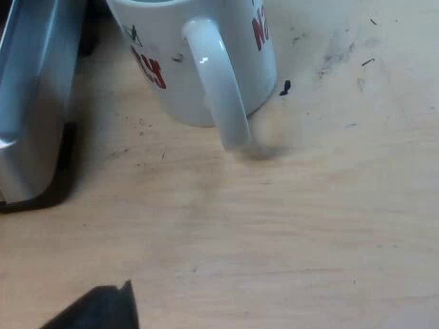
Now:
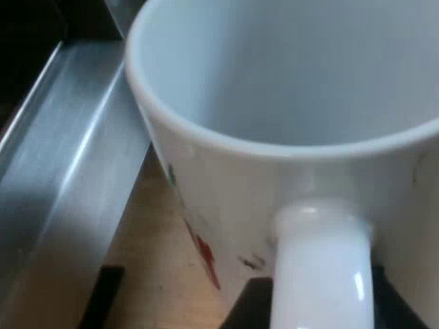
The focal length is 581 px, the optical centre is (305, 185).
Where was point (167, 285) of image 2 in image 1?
[105, 127]
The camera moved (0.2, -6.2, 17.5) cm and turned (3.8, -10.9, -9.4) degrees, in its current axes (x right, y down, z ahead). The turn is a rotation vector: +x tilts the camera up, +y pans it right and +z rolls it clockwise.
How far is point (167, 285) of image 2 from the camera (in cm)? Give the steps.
Match in image 1: (105, 127)
Lens distortion: small
Without the rotation = (105, 127) rotated by (-3.8, 10.9, 9.4) degrees = (231, 146)
Shift in y = 146 − 285 = -139 px
Pixels from centre = 146 − 185 = -39 px
Depth = (focal length × move down − pixels from centre × move ahead) / shift = (581 × (-6.2) − (-39) × 17.5) / (-139) = (-3602.2 − (-682.5)) / (-139) = -2919.7 / (-139) = 21.0 cm
